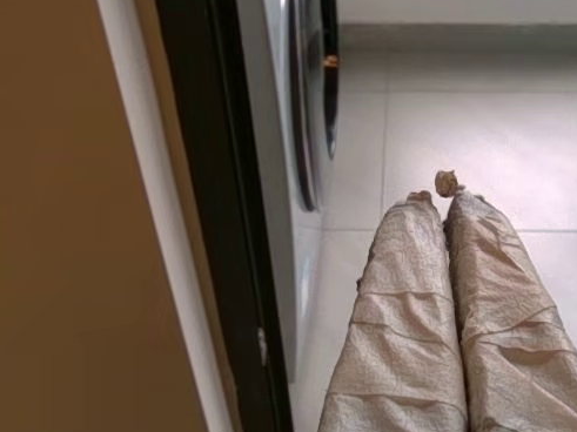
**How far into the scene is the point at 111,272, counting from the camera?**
The depth is 59.6 cm.

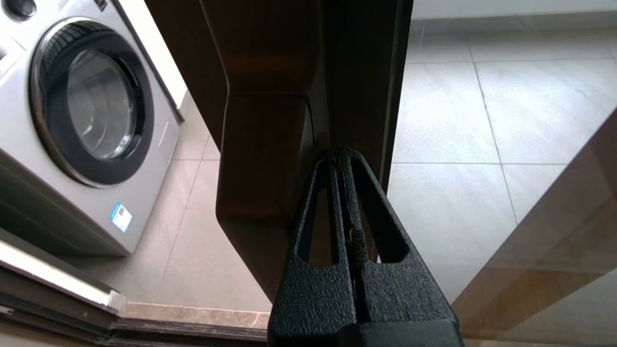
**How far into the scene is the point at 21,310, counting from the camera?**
The depth is 80.1 cm.

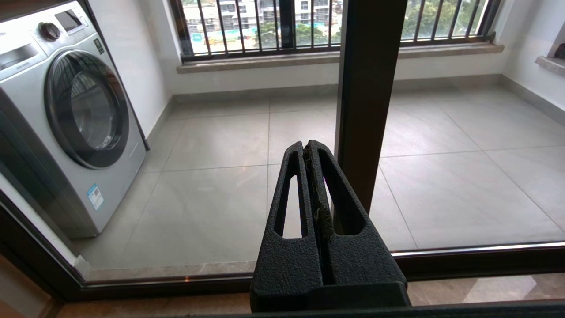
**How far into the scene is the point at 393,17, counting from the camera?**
The depth is 43.5 cm.

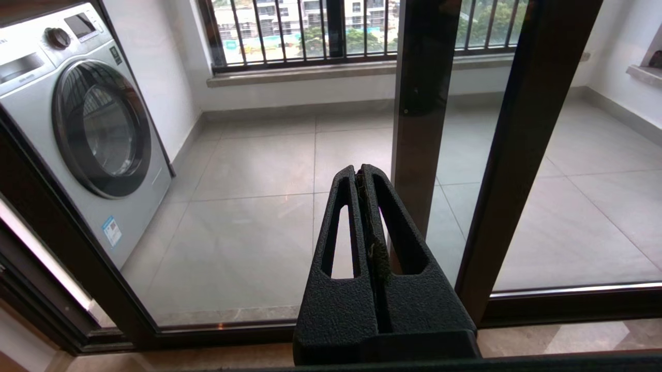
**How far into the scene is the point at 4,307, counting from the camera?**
The depth is 80.7 cm.

